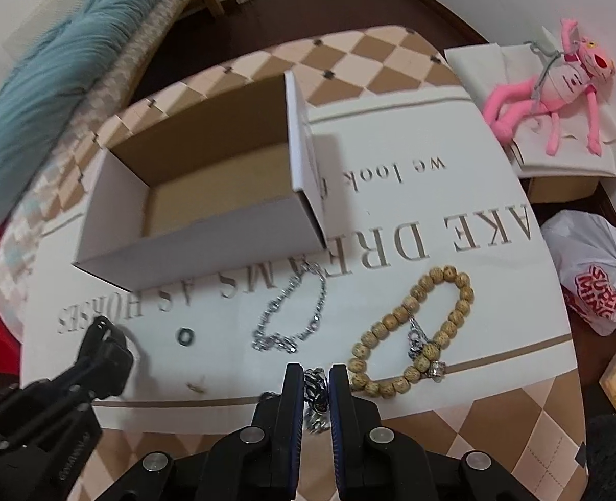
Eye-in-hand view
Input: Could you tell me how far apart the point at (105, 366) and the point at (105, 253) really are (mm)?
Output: 75 mm.
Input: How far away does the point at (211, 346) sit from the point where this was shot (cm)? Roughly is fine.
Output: 21 cm.
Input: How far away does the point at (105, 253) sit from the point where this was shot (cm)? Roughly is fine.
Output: 18 cm.
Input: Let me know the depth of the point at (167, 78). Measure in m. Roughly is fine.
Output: 1.32 m.
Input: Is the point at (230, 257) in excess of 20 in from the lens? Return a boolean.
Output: False
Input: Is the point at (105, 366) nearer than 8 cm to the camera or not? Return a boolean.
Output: False
